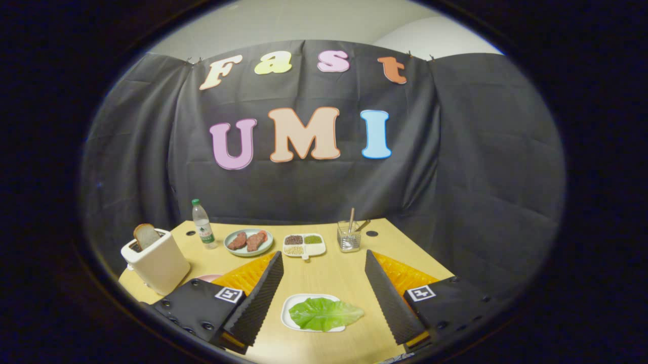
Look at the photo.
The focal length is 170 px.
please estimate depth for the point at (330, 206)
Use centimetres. 94.5 cm
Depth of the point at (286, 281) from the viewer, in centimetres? 40.6 cm
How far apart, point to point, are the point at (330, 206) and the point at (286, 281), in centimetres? 58.9 cm
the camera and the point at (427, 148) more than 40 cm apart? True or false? true
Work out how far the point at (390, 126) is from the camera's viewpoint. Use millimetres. 862 mm
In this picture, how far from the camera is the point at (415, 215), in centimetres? 94.7 cm
